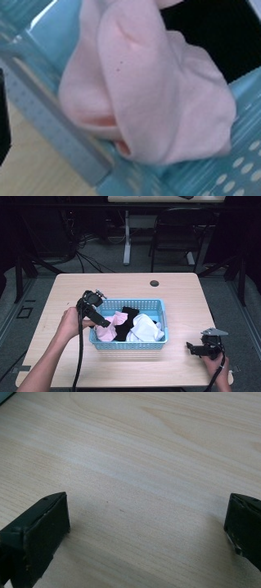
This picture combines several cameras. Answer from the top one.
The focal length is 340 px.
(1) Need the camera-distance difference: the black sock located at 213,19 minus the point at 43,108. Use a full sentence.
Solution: The additional distance from the camera to the black sock located at 213,19, beyond the point at 43,108, is 71 mm.
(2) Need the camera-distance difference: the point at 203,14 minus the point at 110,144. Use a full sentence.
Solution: The additional distance from the camera to the point at 203,14, beyond the point at 110,144, is 39 mm.
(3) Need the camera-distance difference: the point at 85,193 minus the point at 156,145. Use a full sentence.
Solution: The additional distance from the camera to the point at 85,193, beyond the point at 156,145, is 53 mm.
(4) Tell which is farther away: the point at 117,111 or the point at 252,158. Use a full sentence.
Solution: For the point at 117,111 versus the point at 252,158, the deeper object is the point at 252,158.
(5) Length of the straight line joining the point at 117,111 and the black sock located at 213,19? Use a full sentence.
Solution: From the point at 117,111 to the black sock located at 213,19 it is 104 mm.
